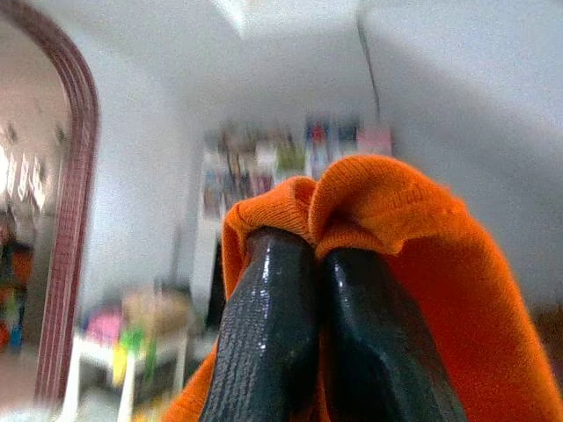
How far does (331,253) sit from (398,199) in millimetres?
17

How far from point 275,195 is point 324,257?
20mm

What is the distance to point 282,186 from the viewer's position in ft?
0.281

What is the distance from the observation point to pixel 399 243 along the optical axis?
0.071 meters

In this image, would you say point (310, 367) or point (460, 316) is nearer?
point (310, 367)

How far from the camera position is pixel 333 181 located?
74 millimetres

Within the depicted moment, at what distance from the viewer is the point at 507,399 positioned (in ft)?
0.255

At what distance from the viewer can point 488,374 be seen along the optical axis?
0.079 m

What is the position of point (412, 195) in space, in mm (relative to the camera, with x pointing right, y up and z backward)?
(26, 2, -70)

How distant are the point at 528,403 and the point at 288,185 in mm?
69

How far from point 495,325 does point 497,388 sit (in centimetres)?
1.4

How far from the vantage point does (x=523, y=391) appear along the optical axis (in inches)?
3.00

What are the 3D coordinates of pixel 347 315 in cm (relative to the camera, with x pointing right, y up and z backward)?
(1.1, -1.8, -6.1)

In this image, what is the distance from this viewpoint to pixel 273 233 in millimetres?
79

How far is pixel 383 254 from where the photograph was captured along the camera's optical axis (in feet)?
0.237

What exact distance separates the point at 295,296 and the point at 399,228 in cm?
2.5

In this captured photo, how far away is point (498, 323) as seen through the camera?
78 millimetres

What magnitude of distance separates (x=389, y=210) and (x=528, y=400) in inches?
2.00

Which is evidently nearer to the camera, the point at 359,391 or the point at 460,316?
the point at 359,391

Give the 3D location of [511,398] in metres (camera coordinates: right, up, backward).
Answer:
(0.050, -0.041, -0.077)
